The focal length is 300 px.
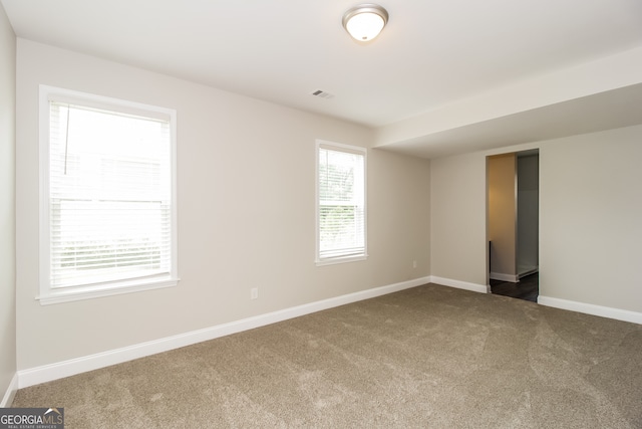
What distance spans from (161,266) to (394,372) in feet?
7.53

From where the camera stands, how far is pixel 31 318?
2.30m

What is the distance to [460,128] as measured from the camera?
11.9ft

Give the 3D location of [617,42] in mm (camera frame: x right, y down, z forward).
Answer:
(2283, -1321, 2340)

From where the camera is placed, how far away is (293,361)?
2635 mm

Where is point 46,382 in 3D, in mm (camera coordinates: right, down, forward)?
(-2090, 1276, 2314)

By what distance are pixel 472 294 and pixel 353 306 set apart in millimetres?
2015

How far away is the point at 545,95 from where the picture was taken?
9.48 ft

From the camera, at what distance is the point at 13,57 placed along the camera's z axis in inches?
86.0

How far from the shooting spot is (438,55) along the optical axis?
8.34ft

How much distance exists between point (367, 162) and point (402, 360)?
2852 mm

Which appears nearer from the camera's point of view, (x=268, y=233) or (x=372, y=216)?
(x=268, y=233)

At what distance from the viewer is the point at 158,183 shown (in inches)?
113

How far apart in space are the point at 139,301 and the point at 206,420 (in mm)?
1355

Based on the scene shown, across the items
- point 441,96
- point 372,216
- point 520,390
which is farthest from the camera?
point 372,216

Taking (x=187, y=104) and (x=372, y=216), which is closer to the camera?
(x=187, y=104)

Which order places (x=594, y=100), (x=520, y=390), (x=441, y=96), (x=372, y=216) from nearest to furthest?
(x=520, y=390)
(x=594, y=100)
(x=441, y=96)
(x=372, y=216)

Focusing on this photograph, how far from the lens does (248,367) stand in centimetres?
254

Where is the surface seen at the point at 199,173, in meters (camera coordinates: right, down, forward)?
(-1.23, -0.41, 3.06)

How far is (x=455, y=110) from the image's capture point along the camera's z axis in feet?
11.8

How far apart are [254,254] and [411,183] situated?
3.16 metres

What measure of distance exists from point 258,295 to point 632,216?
14.8ft

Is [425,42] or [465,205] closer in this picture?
[425,42]
